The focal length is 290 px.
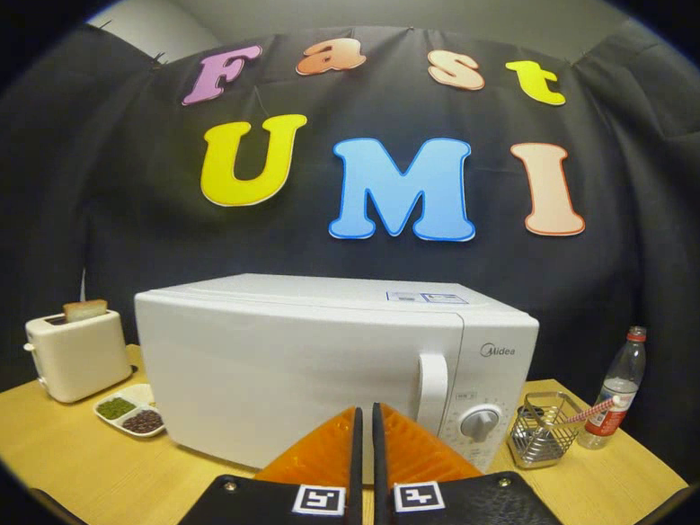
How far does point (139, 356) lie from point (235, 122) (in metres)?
0.782

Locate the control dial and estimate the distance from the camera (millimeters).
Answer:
(479,422), 201 millimeters

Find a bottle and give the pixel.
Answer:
(618,387)

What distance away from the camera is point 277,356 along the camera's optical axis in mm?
227

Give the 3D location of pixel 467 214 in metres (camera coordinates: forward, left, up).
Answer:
(0.627, -0.265, 0.131)

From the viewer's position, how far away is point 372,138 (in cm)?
68.8

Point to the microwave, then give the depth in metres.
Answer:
(320, 365), 0.222 metres

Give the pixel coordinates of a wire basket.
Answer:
(543, 428)

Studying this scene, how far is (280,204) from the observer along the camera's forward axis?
691 millimetres

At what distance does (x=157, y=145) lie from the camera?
28.85 inches

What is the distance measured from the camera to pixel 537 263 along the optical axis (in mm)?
560

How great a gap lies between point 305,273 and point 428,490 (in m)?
0.624

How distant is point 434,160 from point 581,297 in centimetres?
50.7

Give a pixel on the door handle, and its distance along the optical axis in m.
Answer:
[434, 392], 0.184 m

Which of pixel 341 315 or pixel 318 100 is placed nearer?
pixel 341 315

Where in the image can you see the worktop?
(77, 473)

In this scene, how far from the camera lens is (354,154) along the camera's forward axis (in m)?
0.687

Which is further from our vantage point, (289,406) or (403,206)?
(403,206)

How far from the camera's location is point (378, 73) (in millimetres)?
718

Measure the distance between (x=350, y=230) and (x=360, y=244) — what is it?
4.2 centimetres

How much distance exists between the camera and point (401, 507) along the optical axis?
0.169ft

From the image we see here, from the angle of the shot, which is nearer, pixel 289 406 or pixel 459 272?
pixel 289 406

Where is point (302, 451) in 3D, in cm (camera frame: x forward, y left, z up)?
(9.3, 2.0, -8.5)
